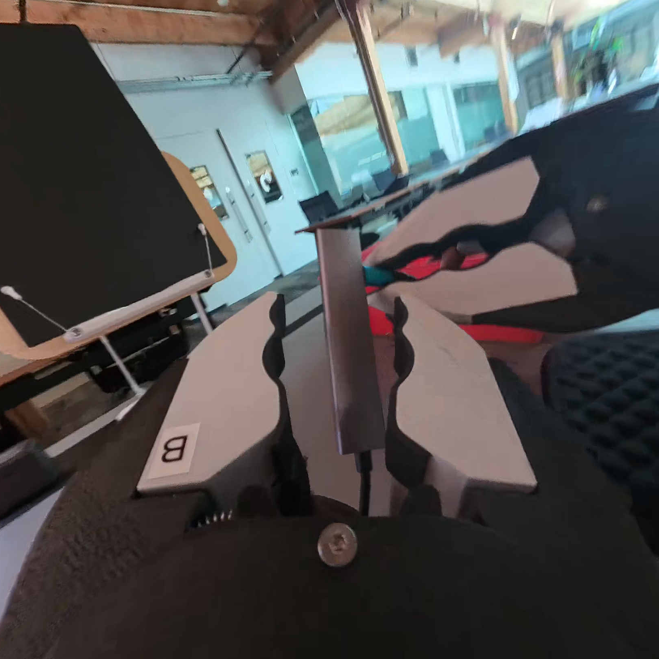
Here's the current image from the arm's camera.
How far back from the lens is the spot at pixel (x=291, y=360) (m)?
0.517 m

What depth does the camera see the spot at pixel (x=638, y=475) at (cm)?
16.4 cm

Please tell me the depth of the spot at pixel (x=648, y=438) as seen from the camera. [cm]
17.8 cm

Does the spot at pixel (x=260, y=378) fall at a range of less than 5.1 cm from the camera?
no

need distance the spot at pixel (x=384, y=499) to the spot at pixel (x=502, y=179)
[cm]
14.7 cm

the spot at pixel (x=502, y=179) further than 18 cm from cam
no

